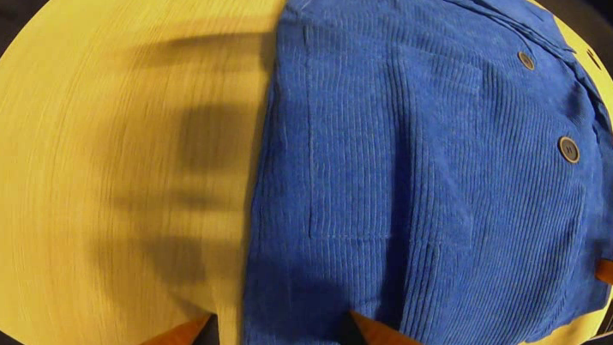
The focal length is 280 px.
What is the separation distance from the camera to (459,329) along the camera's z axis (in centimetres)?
12.9

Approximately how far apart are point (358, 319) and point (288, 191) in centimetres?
8.4

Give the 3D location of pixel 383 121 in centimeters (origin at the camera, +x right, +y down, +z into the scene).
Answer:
(4.4, -3.4, 15.0)

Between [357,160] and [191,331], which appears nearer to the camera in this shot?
[191,331]

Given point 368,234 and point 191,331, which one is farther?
point 368,234

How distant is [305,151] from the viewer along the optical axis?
5.71 inches

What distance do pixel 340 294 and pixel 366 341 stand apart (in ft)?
0.121

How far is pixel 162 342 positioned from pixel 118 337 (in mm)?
92

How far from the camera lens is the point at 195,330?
0.105 metres

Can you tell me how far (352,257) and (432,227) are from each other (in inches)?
1.85

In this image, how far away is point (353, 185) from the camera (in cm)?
14.3

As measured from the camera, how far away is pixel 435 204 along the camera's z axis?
0.444ft

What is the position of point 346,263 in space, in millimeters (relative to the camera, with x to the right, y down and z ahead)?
(22, 53, 134)

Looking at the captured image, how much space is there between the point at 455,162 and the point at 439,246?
0.192 feet

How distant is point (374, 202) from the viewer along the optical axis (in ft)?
0.464

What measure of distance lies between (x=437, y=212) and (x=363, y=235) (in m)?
0.044

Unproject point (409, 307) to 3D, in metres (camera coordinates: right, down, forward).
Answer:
(0.059, 0.080, 0.126)

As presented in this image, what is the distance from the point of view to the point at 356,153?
147mm

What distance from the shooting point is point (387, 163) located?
146 mm

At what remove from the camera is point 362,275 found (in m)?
0.133
